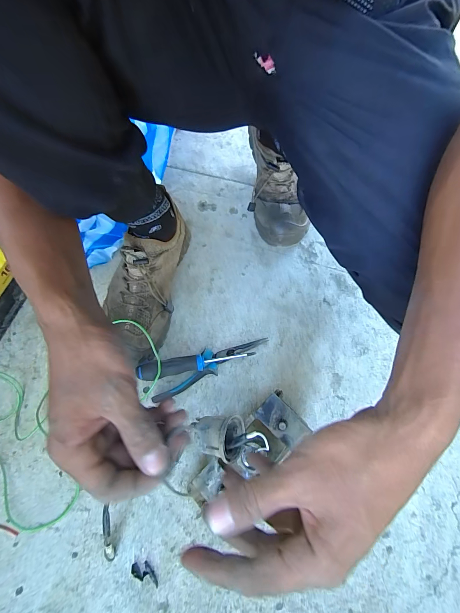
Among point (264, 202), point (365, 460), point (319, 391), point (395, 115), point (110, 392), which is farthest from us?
point (264, 202)

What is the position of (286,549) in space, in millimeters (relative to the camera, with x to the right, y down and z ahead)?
(34, 148, 175)

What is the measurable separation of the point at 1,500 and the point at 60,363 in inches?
12.65

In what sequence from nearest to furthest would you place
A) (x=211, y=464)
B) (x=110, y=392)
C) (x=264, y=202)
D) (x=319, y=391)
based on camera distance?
1. (x=110, y=392)
2. (x=211, y=464)
3. (x=319, y=391)
4. (x=264, y=202)

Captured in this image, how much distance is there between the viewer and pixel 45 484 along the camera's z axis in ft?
1.278

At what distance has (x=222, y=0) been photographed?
0.766 ft

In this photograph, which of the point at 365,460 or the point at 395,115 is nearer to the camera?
the point at 365,460

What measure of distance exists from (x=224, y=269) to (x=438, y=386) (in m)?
0.406

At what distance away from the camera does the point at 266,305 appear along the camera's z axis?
508 mm

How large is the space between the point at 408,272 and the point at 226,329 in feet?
0.958

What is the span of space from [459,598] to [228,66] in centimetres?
64.5

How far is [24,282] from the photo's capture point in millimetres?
236

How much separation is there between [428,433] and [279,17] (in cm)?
33.4

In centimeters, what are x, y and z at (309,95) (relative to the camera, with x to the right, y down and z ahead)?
(7.4, -19.6, 26.7)

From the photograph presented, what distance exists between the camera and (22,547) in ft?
1.179

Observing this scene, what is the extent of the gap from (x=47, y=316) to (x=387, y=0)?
0.413 metres

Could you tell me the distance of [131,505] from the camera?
38.0cm

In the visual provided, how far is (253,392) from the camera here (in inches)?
17.44

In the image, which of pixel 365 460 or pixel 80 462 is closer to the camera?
pixel 365 460

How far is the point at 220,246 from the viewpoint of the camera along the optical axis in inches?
21.45

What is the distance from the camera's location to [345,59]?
0.821 feet

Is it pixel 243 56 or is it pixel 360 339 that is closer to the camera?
pixel 243 56

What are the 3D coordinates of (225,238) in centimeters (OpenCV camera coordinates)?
(-0.8, -12.9, 54.8)
